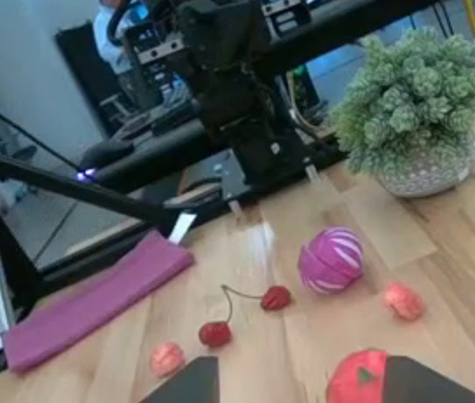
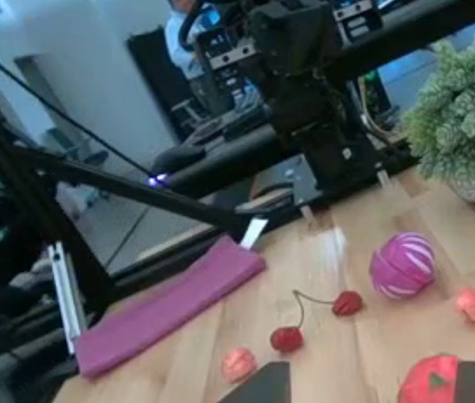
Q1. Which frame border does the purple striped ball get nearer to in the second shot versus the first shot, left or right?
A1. Right

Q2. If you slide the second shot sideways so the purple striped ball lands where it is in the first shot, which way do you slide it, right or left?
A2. Left

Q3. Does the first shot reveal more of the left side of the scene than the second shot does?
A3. No

